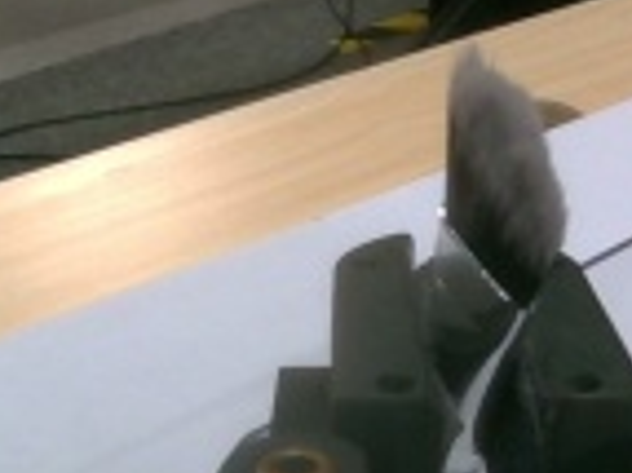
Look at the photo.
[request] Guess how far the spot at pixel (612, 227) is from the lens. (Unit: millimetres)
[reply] 385 mm
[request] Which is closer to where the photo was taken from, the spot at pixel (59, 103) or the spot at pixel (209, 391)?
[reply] The spot at pixel (209, 391)
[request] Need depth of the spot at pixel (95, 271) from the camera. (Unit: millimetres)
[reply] 375 mm
